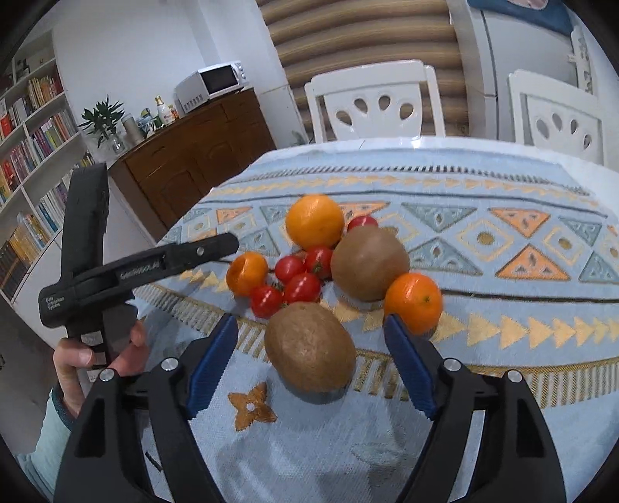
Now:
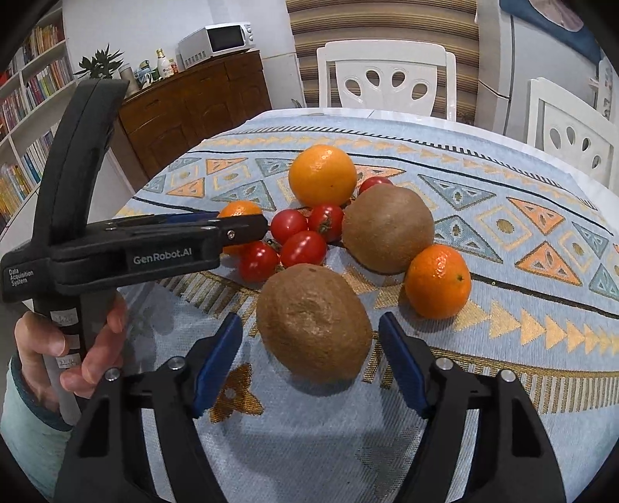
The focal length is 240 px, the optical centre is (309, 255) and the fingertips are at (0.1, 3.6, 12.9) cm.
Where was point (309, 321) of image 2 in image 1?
[299, 345]
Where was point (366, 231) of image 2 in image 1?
[347, 270]
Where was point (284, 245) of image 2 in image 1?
[287, 285]
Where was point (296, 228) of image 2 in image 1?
[295, 270]
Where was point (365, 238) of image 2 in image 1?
[347, 276]
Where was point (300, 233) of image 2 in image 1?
[298, 275]
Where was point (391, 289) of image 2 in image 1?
[376, 314]
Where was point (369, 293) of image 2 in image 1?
[357, 319]
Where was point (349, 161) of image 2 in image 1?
[334, 206]
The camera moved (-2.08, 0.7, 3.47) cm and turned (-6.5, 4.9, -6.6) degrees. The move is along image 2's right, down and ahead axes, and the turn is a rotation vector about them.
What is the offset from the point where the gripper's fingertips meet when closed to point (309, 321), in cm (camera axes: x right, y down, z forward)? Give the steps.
Match in image 1: (299, 345)
Lens distortion: small
With the camera's turn undone = (299, 345) rotated by (6.5, -4.9, 6.6) degrees = (271, 313)
Shift in x = 271 - 309 = -38 px
Pixels from centre = 271 - 309 = -38 px
Depth = (focal length × move right - pixels from centre × move ahead) / shift = (240 × (-2.08) - (-38) × 3.47) / (-38) = (-499.2 - (-131.86)) / (-38) = -367.34 / (-38) = 9.7 cm
Right of the camera = (x - centre x) × depth / focal length = (309 - 309) × 9.7 / 240 = 0.0 cm
Down from the camera = (y - centre y) × depth / focal length = (321 - 255) × 9.7 / 240 = 2.7 cm
Offset = (right, down, depth) - fingertips = (0.0, 2.7, 9.7) - (0.1, 3.6, 12.9) = (-0.1, -0.9, -3.2) cm
Is that point where the fingertips would close? maybe
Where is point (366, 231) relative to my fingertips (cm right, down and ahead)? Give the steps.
Match in image 1: (347, 270)
Lens distortion: small
With the camera's turn undone = (347, 270) rotated by (6.5, -4.9, 6.6) degrees = (326, 246)
Shift in x = 326 - 366 = -40 px
Pixels from centre = 326 - 309 = 17 px
Depth = (focal length × move right - pixels from centre × move ahead) / shift = (240 × (-2.08) - 17 × 3.47) / (-40) = (-499.2 - 58.99) / (-40) = -558.19 / (-40) = 14.0 cm
Right of the camera = (x - centre x) × depth / focal length = (366 - 309) × 14.0 / 240 = 3.3 cm
Down from the camera = (y - centre y) × depth / focal length = (231 - 255) × 14.0 / 240 = -1.4 cm
Offset = (right, down, depth) - fingertips = (3.3, -1.4, 14.0) - (0.1, 3.6, 12.9) = (3.2, -5.0, 1.1) cm
Is that point where the fingertips would close? no
